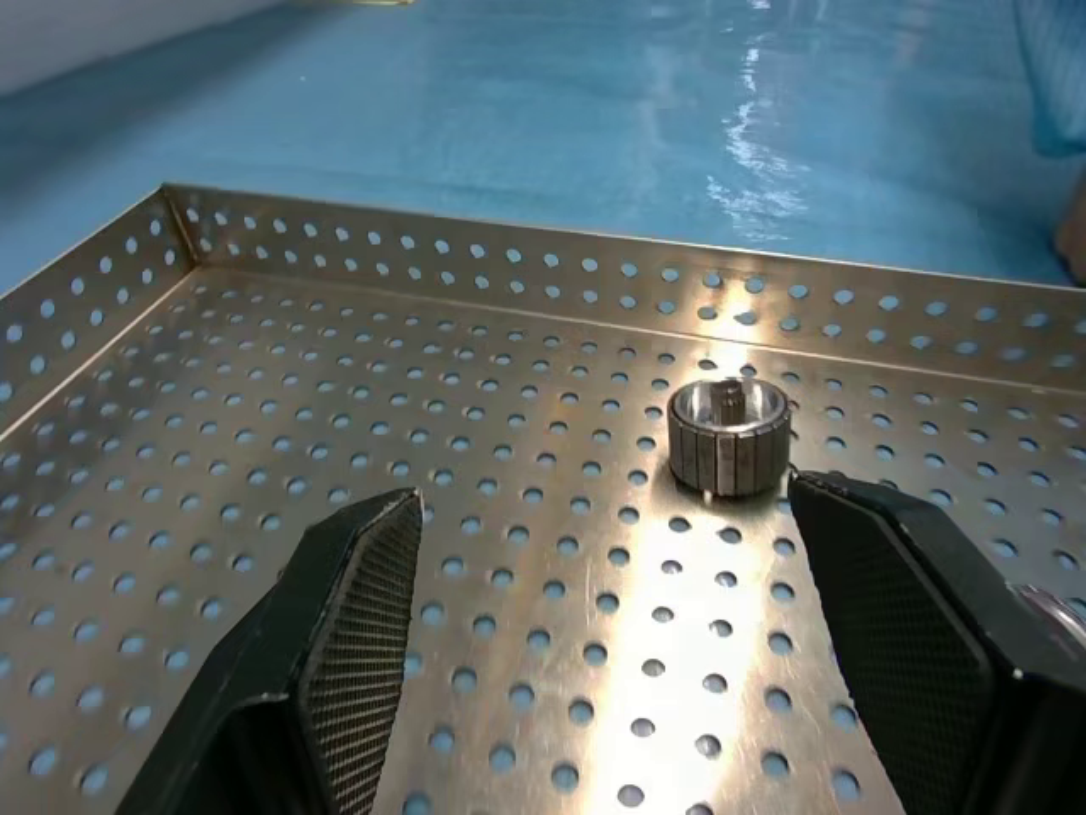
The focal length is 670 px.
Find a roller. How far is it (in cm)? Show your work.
Location: (728, 438)
Endpoints: (729, 377), (729, 498)
Span in pixels = 498 - 377 = 121 px
Actual span ~ 3.9 cm
Distance from the camera = focal length * actual span / span in pixels = 670 * 3.9 / 121 = 21.6 cm
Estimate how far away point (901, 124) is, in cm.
39.0
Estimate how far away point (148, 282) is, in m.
0.298
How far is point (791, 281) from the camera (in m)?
0.246
